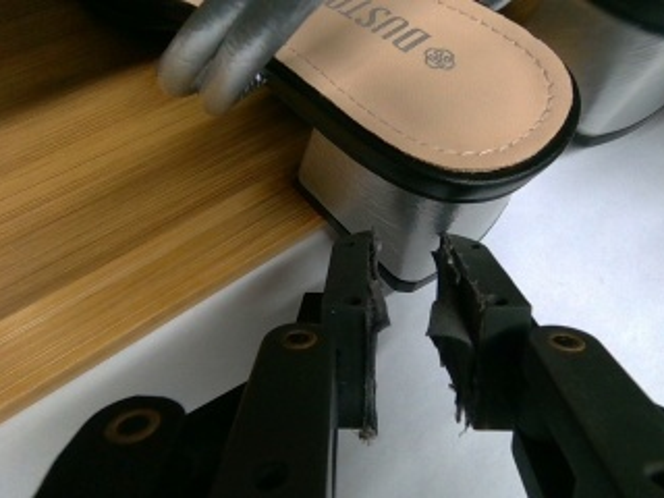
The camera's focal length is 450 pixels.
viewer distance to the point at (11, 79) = 15 cm
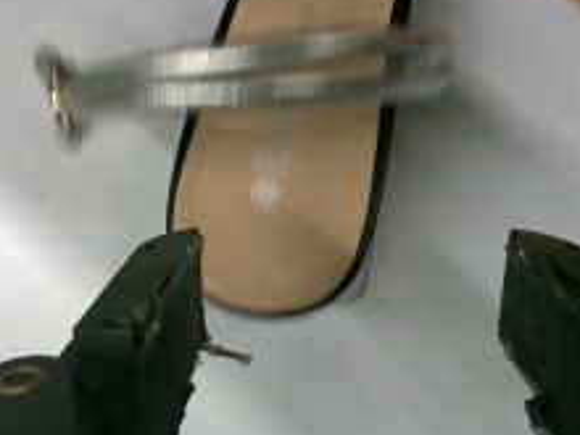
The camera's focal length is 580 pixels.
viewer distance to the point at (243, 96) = 13 cm
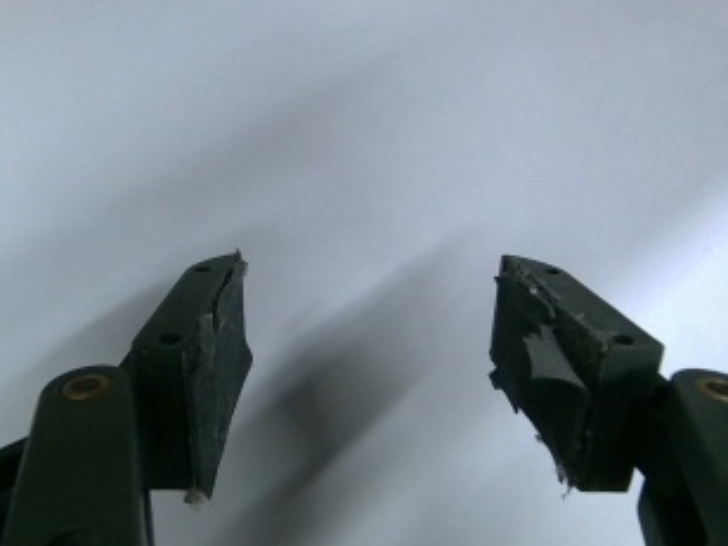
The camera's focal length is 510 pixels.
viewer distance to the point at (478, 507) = 13 cm
